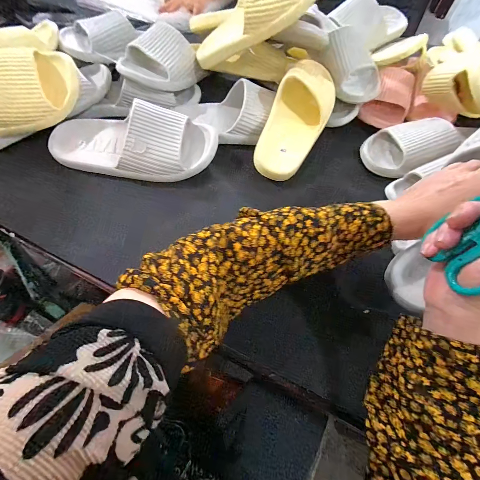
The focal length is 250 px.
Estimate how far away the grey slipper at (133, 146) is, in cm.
39.1
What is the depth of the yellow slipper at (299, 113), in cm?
42.5
